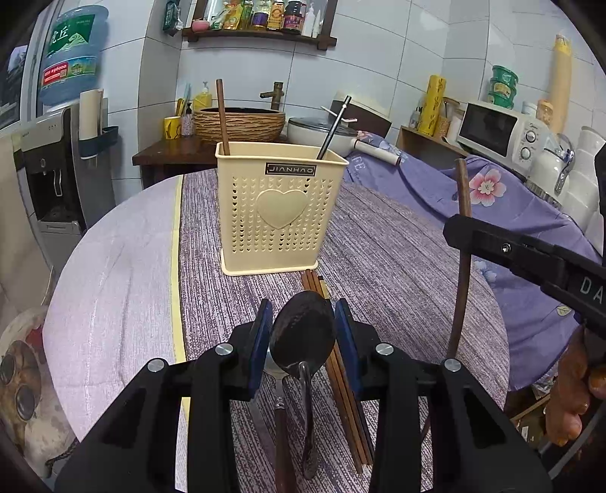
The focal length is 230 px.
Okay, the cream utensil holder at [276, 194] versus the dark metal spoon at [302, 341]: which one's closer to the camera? Between the cream utensil holder at [276, 194] and the dark metal spoon at [302, 341], the one more in the foreground is the dark metal spoon.
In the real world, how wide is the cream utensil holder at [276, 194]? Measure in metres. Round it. To fit around the cream utensil holder at [276, 194], the fingers should spread 0.13 metres.
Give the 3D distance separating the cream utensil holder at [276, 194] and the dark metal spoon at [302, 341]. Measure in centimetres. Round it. The dark metal spoon at [302, 341] lies at a distance from the cream utensil holder at [276, 194] of about 17 centimetres.
